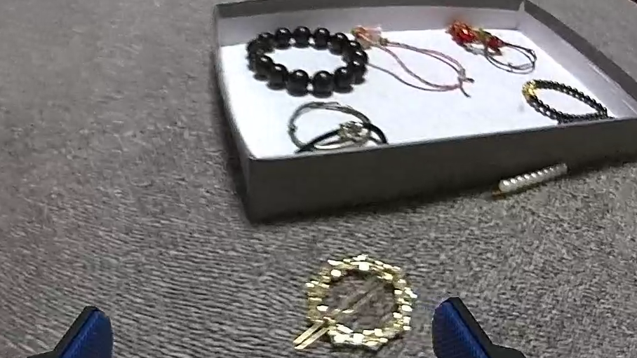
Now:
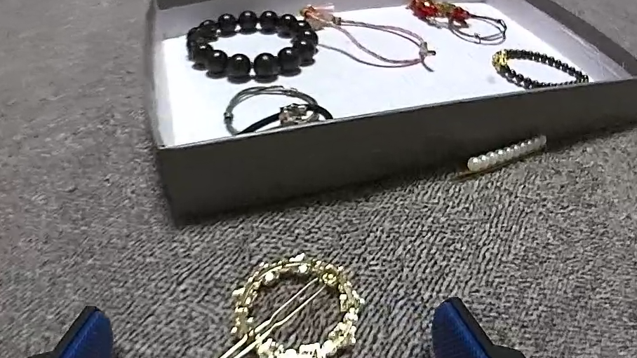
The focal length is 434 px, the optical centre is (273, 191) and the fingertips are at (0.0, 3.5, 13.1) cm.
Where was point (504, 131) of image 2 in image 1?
[531, 158]
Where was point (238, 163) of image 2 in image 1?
[310, 175]
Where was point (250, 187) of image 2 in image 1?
[318, 195]
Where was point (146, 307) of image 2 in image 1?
[231, 294]
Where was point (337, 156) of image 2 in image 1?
[391, 173]
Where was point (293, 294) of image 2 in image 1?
[356, 288]
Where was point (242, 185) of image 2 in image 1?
[311, 193]
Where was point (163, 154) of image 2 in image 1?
[252, 163]
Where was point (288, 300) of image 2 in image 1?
[352, 293]
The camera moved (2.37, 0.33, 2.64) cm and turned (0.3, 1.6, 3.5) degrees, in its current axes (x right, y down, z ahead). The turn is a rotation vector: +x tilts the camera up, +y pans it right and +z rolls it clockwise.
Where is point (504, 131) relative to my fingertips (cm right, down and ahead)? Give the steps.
Match in image 1: (531, 158)
Lens distortion: large, but it has little effect on this depth
With the camera's turn undone = (531, 158) rotated by (-0.3, -1.6, -3.5) degrees = (512, 146)
Shift in y = 146 − 131 = 15 px
Pixels from centre = 146 − 191 = -45 px
Depth = (focal length × move down − pixels from centre × move ahead) ÷ shift = (434 × 0.33 − (-45) × 2.64) ÷ 15 = (143.22 − (-118.8)) ÷ 15 = 262.02 ÷ 15 = 17.5 cm
Right of the camera ≈ 10.4 cm
Down from the camera ≈ -2.7 cm
From the fingertips = (right, down, depth) − fingertips = (10.4, -2.7, 17.5) − (0.0, 3.5, 13.1) = (10.4, -6.2, 4.4) cm
Between the fingers? no
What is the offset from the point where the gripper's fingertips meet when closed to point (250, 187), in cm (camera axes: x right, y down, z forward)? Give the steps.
Match in image 1: (318, 195)
Lens distortion: small
With the camera's turn undone = (318, 195) rotated by (-0.3, -1.6, -3.5) degrees = (306, 195)
Shift in x = 306 − 250 = 56 px
Pixels from centre = 306 − 273 = 33 px
Depth = (focal length × move right − pixels from centre × move ahead) ÷ shift = (434 × 2.37 − 33 × 2.64) ÷ 56 = (1028.58 − 87.12) ÷ 56 = 941.46 ÷ 56 = 16.8 cm
Right of the camera = (x − centre x) × depth ÷ focal length = (250 − 273) × 16.8 ÷ 434 = -0.9 cm
Down from the camera = (y − centre y) × depth ÷ focal length = (187 − 191) × 16.8 ÷ 434 = -0.2 cm
From the fingertips = (right, down, depth) − fingertips = (-0.9, -0.2, 16.8) − (0.0, 3.5, 13.1) = (-0.9, -3.7, 3.7) cm
Between the fingers? no
